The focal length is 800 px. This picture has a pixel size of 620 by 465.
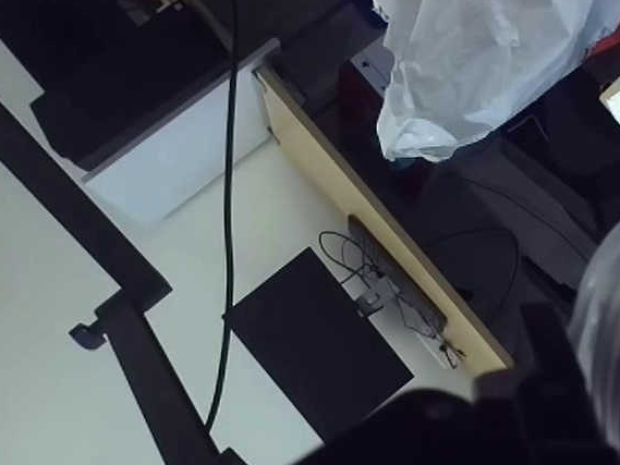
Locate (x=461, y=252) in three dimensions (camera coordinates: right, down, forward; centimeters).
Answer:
(55.0, 7.1, 286.7)

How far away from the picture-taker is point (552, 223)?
9.425 feet

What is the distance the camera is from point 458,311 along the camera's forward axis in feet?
7.988

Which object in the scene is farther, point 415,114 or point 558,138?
point 558,138

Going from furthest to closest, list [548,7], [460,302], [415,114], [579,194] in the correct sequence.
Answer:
1. [460,302]
2. [579,194]
3. [415,114]
4. [548,7]

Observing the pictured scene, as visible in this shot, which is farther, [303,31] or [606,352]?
[303,31]

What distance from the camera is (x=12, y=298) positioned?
117.00 inches

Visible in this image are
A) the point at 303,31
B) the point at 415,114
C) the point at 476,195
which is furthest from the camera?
the point at 476,195

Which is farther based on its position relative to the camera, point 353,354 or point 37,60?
point 37,60

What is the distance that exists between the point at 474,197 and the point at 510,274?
316 mm

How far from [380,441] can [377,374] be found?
247.6 cm

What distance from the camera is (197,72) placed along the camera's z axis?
2472 millimetres

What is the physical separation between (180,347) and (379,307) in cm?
69.9

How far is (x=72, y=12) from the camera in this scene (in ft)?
11.335

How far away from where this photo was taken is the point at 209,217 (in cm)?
288.2

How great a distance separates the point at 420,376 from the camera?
290.4cm

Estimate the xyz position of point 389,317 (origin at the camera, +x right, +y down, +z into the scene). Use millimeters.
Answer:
(293, 312, 2922)

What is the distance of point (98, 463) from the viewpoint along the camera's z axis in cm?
288.3

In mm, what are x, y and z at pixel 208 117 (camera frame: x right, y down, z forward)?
(-302, -354, 2563)

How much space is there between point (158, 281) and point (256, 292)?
6.391 ft

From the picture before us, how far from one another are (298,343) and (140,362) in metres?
2.011

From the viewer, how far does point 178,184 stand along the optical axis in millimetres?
2797

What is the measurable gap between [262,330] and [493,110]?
1.750 m
